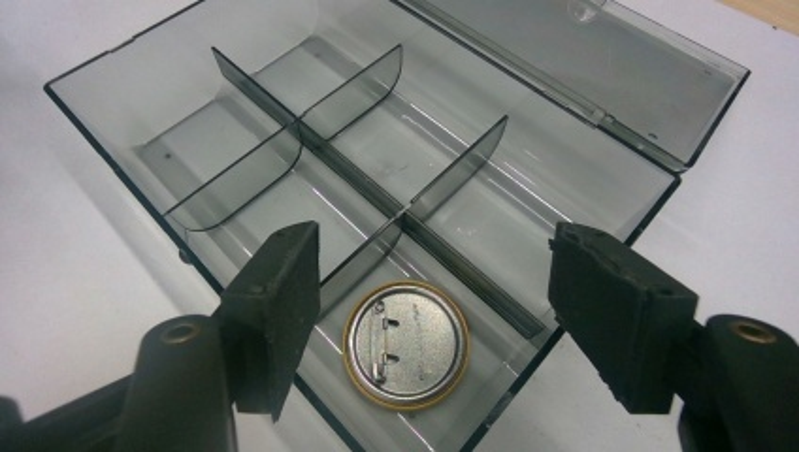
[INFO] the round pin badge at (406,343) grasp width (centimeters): 4
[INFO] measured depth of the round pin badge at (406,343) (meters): 0.14
